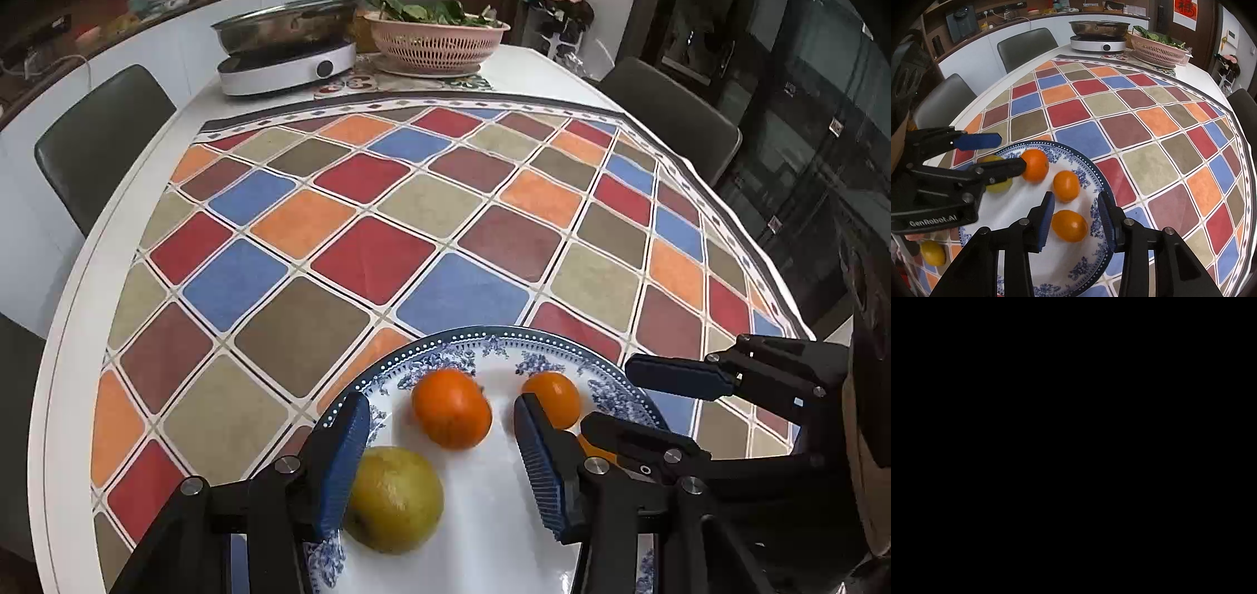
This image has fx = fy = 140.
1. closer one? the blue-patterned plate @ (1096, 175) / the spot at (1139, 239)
spot at (1139, 239)
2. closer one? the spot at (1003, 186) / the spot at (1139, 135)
spot at (1003, 186)
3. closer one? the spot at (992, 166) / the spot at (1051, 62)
spot at (992, 166)
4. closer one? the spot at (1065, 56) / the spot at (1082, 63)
spot at (1082, 63)
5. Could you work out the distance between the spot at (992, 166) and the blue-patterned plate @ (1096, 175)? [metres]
0.111
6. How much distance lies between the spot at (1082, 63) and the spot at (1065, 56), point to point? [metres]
0.125
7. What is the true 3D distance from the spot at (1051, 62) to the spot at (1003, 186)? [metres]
0.457
